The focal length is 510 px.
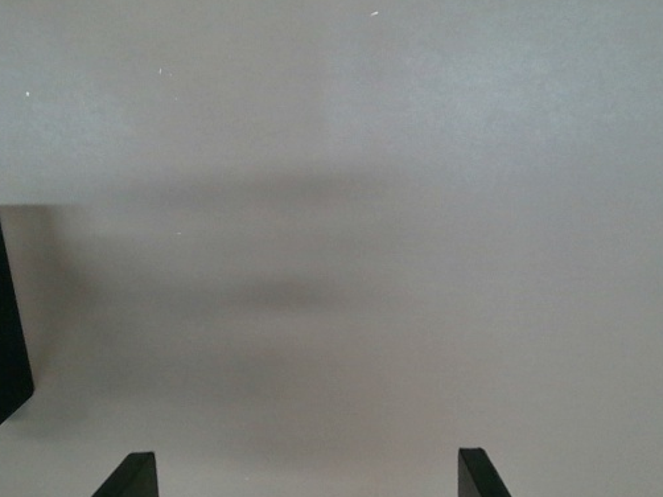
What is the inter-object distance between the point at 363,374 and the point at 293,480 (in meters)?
0.16

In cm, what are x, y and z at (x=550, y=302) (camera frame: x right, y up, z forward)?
(21.2, -5.2, 48.9)

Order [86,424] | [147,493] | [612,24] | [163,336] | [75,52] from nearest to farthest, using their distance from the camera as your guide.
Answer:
[147,493] → [612,24] → [75,52] → [163,336] → [86,424]

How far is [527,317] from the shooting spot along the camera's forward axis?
0.49 meters

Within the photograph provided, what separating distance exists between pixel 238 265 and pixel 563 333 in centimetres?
33.1

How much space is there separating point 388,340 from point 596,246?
0.713ft

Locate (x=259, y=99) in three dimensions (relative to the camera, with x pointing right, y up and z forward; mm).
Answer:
(-67, 138, 484)

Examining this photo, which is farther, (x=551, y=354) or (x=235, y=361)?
(x=235, y=361)

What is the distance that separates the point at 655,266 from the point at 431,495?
33.1cm

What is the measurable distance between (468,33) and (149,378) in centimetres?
47.4

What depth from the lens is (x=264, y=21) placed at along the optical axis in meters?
0.47

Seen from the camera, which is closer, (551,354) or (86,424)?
(551,354)

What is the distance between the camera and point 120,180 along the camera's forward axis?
1.699 ft

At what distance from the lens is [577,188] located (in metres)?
0.46

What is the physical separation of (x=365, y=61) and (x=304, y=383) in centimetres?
32.6

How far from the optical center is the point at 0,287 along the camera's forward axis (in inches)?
20.62

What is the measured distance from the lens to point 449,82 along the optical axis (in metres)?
0.46

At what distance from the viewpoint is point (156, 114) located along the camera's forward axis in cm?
49.9

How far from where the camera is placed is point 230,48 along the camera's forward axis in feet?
1.57

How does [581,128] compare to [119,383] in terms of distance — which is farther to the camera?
[119,383]

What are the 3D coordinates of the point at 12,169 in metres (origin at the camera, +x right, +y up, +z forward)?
(-0.326, 0.080, 0.530)

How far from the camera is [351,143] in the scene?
482mm

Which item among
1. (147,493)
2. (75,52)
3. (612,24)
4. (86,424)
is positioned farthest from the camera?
(86,424)
